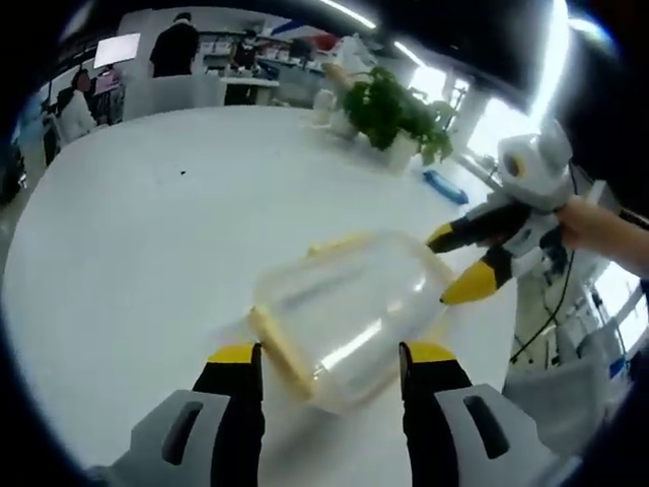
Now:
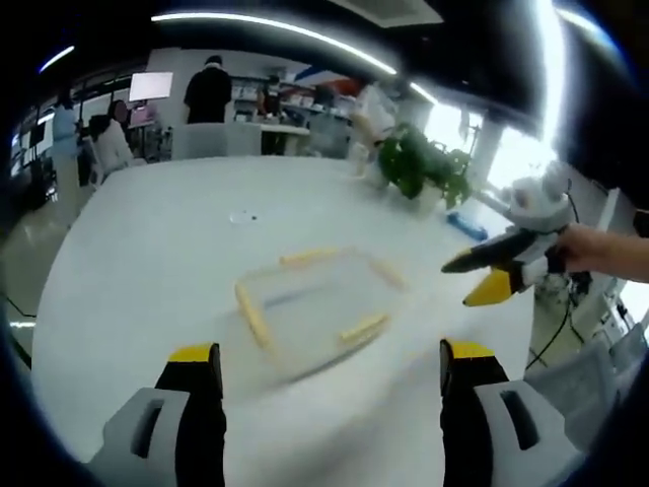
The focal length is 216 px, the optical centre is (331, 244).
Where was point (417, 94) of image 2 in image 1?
[400, 53]
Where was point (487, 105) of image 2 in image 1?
[474, 72]
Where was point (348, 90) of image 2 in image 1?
[327, 45]
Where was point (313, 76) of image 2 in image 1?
[292, 31]
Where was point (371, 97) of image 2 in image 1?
[347, 47]
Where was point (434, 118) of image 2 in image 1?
[417, 78]
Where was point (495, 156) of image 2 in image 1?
[478, 123]
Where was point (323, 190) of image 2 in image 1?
[277, 138]
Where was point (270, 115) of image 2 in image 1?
[242, 68]
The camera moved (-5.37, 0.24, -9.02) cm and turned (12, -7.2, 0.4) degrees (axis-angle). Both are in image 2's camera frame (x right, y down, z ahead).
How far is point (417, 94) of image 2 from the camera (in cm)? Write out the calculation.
Match in image 1: (400, 53)
Lens distortion: too large to triangulate
Depth ≈ 405.0 cm
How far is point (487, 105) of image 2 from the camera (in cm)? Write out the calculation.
Match in image 1: (474, 72)
Lens distortion: too large to triangulate
Depth ≈ 293.7 cm
